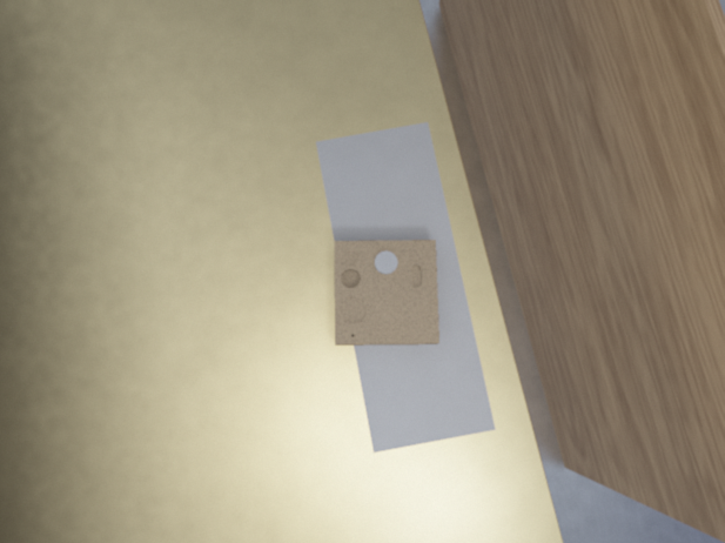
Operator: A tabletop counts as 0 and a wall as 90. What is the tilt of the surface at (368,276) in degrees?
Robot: 0
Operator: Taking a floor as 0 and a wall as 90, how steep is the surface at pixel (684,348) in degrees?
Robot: 90
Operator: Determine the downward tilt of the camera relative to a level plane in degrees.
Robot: 80
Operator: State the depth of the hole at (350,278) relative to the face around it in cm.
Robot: 1.6
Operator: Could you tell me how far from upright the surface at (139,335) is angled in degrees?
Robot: 90
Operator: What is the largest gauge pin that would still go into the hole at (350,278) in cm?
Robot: 3.8
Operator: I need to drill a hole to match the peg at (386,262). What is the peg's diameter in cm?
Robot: 4.5
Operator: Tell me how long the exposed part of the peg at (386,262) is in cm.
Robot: 0.7
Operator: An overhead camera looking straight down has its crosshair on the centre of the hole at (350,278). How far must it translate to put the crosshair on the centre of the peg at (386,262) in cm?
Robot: 7.6
